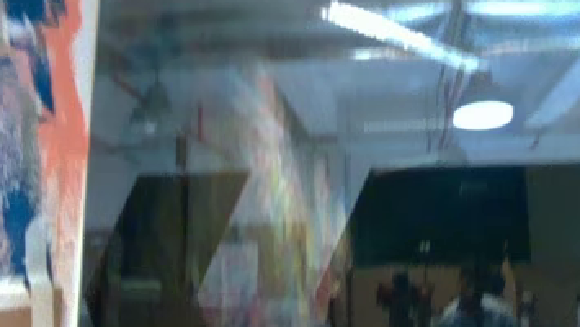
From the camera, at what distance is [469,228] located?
86.2 cm

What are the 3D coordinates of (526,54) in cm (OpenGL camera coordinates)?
(42.1, 19.3, -91.9)

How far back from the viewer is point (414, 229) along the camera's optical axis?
88.2cm

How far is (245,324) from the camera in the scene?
35.34 inches

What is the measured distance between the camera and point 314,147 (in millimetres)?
963

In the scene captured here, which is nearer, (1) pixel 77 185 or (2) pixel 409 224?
(2) pixel 409 224

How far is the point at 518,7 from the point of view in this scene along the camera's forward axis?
3.068 ft

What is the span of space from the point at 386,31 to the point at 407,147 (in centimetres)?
22.7

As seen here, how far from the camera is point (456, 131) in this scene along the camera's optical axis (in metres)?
0.91

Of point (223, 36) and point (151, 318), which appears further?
point (223, 36)

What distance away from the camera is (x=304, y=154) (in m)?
0.96

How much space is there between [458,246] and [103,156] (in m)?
0.67

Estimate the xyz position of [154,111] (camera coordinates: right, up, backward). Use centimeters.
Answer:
(-25.5, 9.7, -104.5)

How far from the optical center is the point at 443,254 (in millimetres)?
859

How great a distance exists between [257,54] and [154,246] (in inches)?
15.91

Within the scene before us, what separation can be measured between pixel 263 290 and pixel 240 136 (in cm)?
28.5

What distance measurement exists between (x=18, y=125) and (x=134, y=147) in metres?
0.21

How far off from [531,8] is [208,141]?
2.080ft

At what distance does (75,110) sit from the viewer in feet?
3.34

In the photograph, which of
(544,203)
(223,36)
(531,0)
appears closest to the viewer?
(544,203)

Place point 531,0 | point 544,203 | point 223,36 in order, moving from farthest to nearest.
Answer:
1. point 223,36
2. point 531,0
3. point 544,203

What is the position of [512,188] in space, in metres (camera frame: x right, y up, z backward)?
(0.375, -0.042, -0.864)
